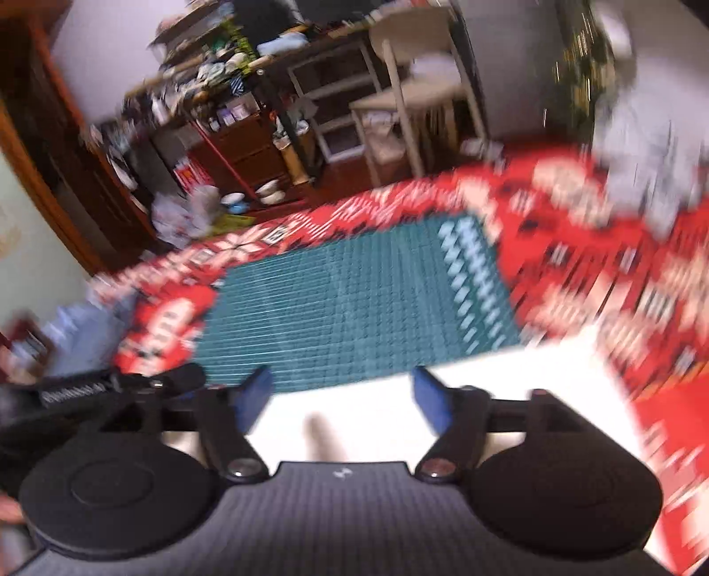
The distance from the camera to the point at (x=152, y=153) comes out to 203.4 centimetres.
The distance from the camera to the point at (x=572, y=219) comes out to 25.0 centimetres.
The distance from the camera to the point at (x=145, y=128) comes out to 163.7 centimetres.
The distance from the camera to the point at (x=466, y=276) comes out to 25.4 centimetres.
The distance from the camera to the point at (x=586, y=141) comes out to 100.1 centimetres.
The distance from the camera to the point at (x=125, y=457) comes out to 4.8 centimetres.
